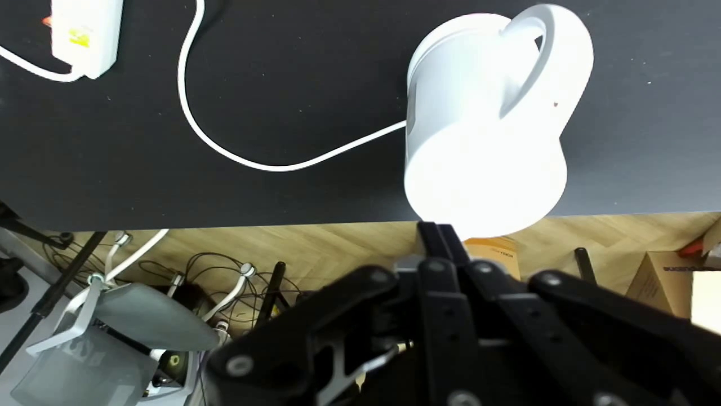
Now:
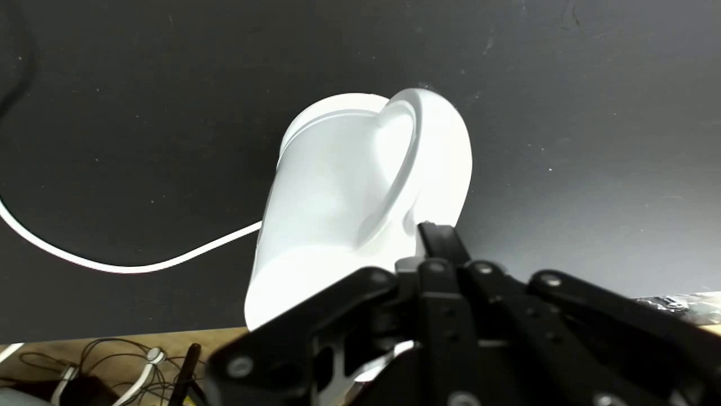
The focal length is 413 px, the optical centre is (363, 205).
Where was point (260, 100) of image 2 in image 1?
[398, 21]
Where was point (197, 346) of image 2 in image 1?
[282, 264]
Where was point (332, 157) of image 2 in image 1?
[469, 63]
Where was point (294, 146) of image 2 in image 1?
[430, 58]
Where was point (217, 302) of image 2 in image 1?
[337, 200]
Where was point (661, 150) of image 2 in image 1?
out of view
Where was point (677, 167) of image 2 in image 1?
out of view
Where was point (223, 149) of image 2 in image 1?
[362, 64]
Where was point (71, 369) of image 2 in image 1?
[178, 276]
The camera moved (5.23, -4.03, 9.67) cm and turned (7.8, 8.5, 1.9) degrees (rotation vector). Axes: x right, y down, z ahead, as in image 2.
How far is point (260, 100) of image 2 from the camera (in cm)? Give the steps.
Same point in image 1: (398, 21)
Lens distortion: small
Corrected for the turn = (398, 21) rotated by (-7.8, -8.5, -1.9) degrees = (331, 85)
Shift in x = 331 - 260 = 71 px
Pixels from centre = 331 - 363 = -32 px
Depth = (focal length · move right - pixels from centre · move ahead) / shift = (413 · 5.23 - (-32) · 9.67) / 71 = (2159.99 - (-309.44)) / 71 = 2469.43 / 71 = 34.8 cm
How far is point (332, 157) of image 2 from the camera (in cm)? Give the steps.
Same point in image 1: (469, 63)
Lens distortion: small
Corrected for the turn = (469, 63) rotated by (-7.8, -8.5, -1.9) degrees = (399, 124)
Shift in x = 399 - 332 = 67 px
Pixels from centre = 399 - 363 = 36 px
Depth = (focal length · move right - pixels from centre · move ahead) / shift = (413 · 5.23 - 36 · 9.67) / 67 = (2159.99 - 348.12) / 67 = 1811.87 / 67 = 27.0 cm
